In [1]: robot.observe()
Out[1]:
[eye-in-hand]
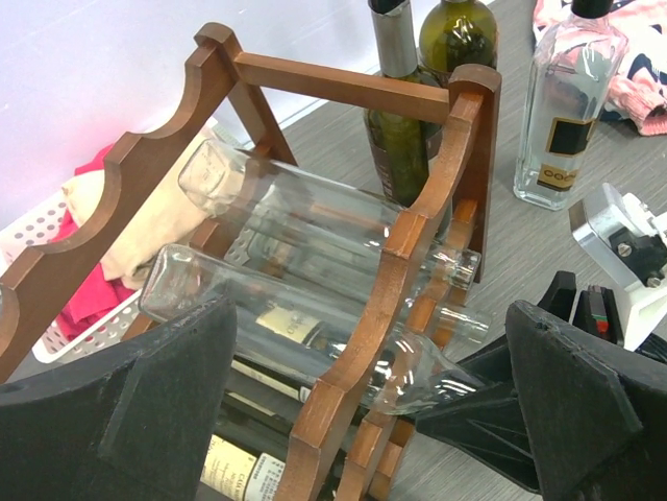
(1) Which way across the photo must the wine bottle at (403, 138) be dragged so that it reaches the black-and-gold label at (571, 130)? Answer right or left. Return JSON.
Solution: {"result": "right"}
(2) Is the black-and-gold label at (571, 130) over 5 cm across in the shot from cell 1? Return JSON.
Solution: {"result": false}
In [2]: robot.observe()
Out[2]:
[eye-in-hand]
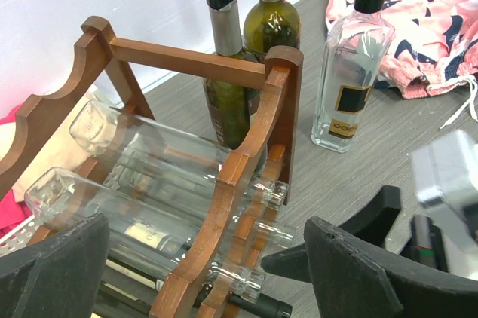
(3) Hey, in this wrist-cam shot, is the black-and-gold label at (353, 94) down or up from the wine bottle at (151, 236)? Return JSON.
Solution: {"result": "up"}
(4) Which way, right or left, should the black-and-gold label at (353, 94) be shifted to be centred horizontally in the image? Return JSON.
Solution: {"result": "left"}
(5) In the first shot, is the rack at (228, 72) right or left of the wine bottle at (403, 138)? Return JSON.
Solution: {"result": "left"}
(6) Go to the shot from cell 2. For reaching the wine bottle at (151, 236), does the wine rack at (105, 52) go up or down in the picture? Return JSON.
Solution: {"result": "down"}
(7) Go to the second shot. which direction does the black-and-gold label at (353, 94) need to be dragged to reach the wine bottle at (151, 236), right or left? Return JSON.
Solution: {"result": "left"}
